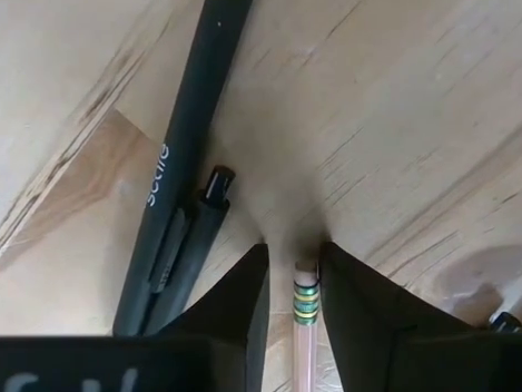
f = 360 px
**Question:** Figure out the three-component gripper-frame offset to the black pen seen at column 184, row 213. Report lengths in cm.
**Answer:** 3.1 centimeters to the left, then 1.8 centimeters up, then 0.9 centimeters back

